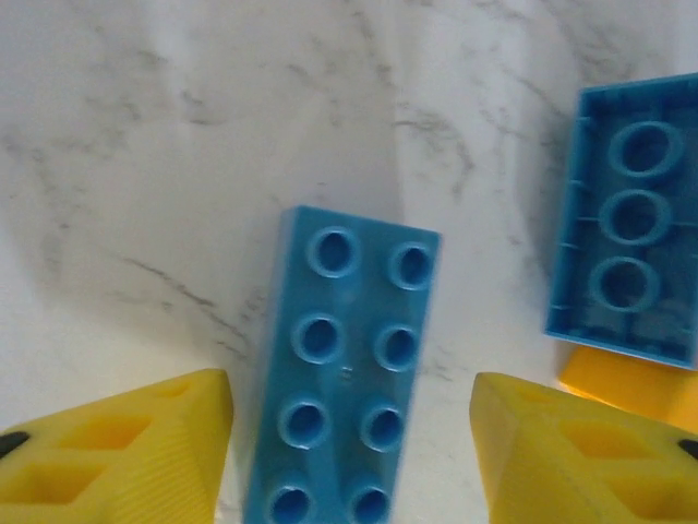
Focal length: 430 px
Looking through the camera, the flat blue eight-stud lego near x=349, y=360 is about 0.081 meters away.
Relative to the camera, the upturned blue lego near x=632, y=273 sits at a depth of 0.100 meters.
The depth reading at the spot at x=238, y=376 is 0.098 meters.
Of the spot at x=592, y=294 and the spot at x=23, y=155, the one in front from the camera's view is the spot at x=23, y=155.
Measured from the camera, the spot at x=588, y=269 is 0.107 meters away.
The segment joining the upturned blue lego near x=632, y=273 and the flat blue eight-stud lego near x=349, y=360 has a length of 0.071 meters.
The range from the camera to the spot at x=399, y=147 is 0.106 meters.
